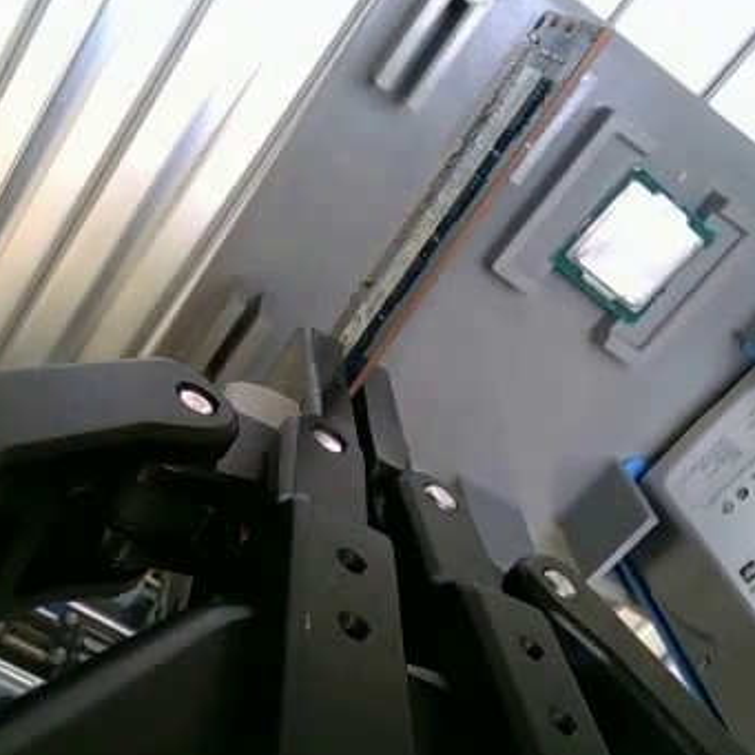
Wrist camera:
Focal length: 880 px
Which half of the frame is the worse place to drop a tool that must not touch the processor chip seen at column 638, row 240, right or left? right
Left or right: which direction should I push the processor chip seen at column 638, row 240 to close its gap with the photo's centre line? left
